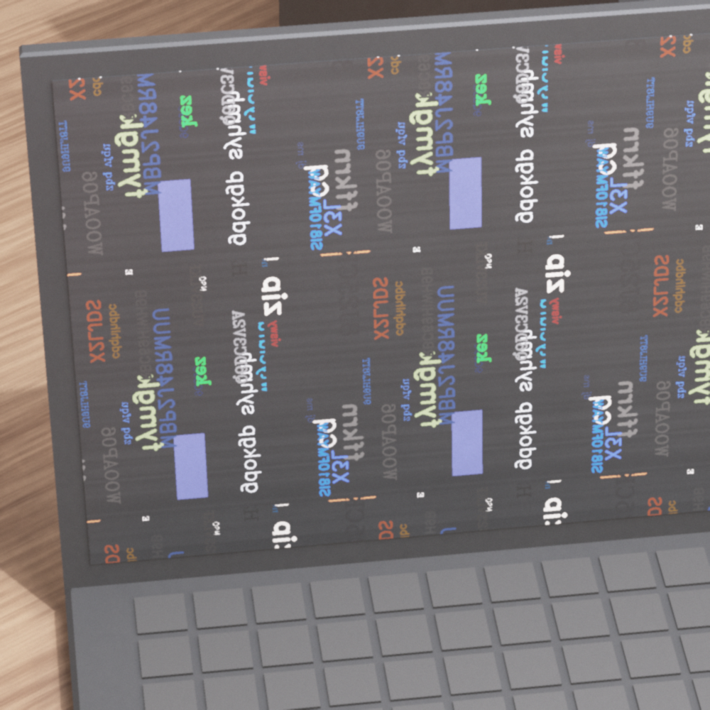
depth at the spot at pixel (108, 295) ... 0.918 m
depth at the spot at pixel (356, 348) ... 0.938 m
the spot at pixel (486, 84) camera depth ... 0.900 m
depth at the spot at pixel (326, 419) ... 0.949 m
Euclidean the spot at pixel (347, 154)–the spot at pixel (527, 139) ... 0.055 m
